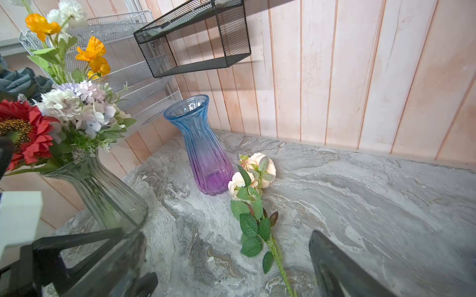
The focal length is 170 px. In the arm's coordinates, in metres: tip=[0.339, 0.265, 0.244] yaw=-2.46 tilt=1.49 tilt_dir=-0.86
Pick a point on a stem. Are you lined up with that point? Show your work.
Stem: pixel (276, 253)
Where the gripper would land if lowered straight down: below the picture
Gap right in the picture ≈ 0.031 m
Gap up in the picture ≈ 0.092 m
Picture right, in the arm's axes = (cos(yaw), sin(yaw)) = (cos(-2.46), sin(-2.46)) = (-0.777, -0.630)
Picture up, in the arm's axes = (-sin(yaw), cos(yaw)) = (0.630, -0.777)
Move = gap right × picture right + gap up × picture up = 0.031 × (-0.777, -0.630) + 0.092 × (0.630, -0.777) = (0.034, -0.091) m
Goal = tip + move = (0.339, 0.265) + (0.034, -0.091) = (0.373, 0.174) m
Distance to move = √(0.034² + (-0.091)²) = 0.097 m
Lined up (within 0.02 m)? 0.097 ≥ 0.02, so no
